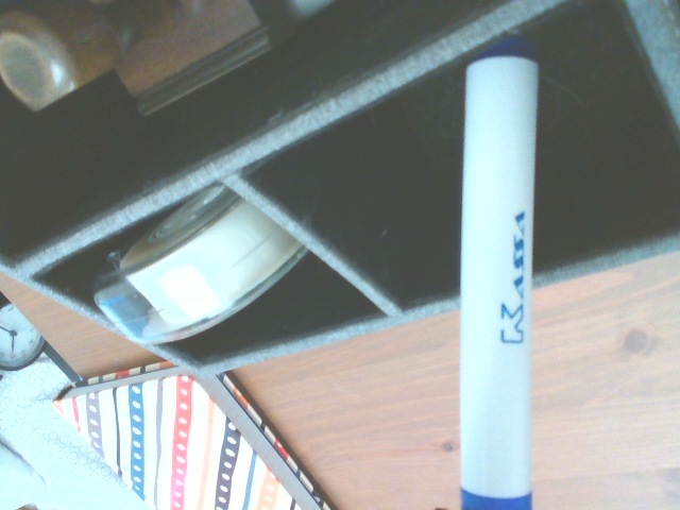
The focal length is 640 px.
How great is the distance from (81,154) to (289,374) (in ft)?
0.553

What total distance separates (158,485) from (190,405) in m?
0.101

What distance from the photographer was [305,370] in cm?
33.2

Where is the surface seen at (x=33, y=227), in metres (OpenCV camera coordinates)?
(-0.092, -0.007, 0.195)

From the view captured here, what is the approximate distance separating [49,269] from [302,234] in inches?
3.27

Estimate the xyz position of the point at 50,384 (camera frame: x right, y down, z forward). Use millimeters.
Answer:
(-542, 251, 1212)

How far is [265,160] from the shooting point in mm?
143

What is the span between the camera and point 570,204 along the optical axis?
0.184 meters

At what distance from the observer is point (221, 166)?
14.3cm

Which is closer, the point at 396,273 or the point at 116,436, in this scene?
the point at 396,273

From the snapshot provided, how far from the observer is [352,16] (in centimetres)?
21.1

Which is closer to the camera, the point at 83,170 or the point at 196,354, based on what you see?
the point at 83,170

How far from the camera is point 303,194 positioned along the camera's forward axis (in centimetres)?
16.2

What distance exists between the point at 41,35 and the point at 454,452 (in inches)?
10.57

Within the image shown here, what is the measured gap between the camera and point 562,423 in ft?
0.971

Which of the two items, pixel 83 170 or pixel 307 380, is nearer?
pixel 83 170

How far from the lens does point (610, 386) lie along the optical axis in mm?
275

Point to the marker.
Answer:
[495, 288]
